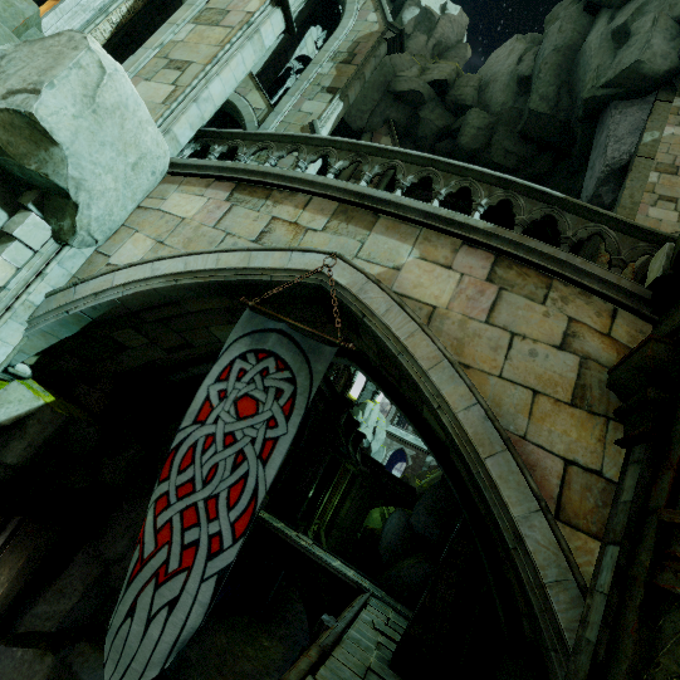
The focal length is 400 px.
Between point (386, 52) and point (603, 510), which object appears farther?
point (386, 52)

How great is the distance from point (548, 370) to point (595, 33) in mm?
16326

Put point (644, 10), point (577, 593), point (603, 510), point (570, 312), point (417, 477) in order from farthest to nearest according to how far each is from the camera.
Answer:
point (417, 477), point (644, 10), point (570, 312), point (603, 510), point (577, 593)

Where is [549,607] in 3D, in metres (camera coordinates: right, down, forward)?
(2.04, 2.60, 4.13)

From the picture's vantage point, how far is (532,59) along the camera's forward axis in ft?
64.6

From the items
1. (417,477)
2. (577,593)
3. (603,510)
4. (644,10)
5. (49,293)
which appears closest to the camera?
(577,593)

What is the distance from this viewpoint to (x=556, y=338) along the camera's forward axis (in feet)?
17.2

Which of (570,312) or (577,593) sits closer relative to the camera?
(577,593)

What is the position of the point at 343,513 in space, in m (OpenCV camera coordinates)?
(0.23, 14.46, 34.53)

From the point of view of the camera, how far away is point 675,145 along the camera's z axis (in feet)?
37.1

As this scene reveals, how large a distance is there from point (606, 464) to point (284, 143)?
299 inches

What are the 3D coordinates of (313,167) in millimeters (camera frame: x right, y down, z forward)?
(-894, -5698, 12958)

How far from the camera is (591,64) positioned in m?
13.9

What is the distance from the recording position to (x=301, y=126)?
13.5 m

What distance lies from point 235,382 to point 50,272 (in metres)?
4.24

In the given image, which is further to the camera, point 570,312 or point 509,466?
point 570,312

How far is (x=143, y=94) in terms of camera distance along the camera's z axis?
8401 mm

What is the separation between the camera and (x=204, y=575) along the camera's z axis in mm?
5144

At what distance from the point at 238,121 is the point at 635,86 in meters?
13.3

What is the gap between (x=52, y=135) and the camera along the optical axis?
571 centimetres

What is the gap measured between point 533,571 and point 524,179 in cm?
1785

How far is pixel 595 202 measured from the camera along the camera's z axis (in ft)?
42.4

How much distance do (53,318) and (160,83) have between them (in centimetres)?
560
